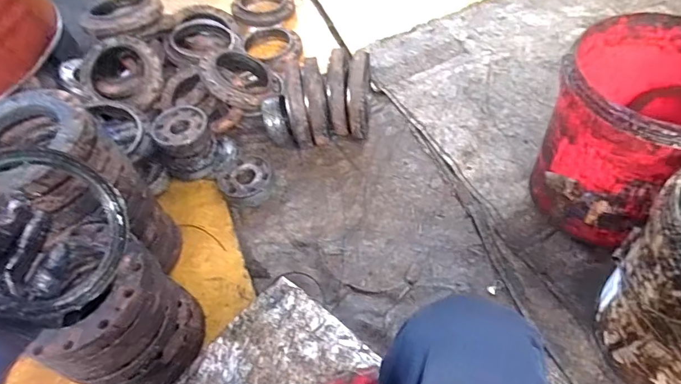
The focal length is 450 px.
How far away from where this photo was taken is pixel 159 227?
86.1cm

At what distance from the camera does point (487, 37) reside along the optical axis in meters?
1.272

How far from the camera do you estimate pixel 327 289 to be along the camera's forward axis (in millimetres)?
882

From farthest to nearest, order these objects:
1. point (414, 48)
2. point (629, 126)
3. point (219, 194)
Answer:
point (414, 48) → point (219, 194) → point (629, 126)

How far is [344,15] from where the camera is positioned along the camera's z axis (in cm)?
138.4

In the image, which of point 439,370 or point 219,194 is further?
point 219,194

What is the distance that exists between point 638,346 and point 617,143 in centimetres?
30.5

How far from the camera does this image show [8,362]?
0.378 meters

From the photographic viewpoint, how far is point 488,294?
2.736 feet

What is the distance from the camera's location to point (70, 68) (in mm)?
1166

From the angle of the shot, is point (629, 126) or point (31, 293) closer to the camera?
point (31, 293)

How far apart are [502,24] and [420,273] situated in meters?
0.839

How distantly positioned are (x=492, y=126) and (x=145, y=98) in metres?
0.831

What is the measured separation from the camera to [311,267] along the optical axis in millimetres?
913

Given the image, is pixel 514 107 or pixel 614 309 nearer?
pixel 614 309

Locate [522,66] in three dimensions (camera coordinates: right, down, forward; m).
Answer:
(0.492, -0.339, 1.198)

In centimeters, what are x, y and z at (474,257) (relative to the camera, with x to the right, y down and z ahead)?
(26.9, 13.1, 88.8)

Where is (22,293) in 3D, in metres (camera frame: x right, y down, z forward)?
(-0.288, 0.092, 0.415)

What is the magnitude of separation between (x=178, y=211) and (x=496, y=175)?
72.3 centimetres

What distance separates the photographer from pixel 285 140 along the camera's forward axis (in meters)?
1.049

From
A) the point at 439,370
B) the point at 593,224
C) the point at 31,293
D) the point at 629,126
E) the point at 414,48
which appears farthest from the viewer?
the point at 414,48

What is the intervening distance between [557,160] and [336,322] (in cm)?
50.6

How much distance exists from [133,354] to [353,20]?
1.084 meters
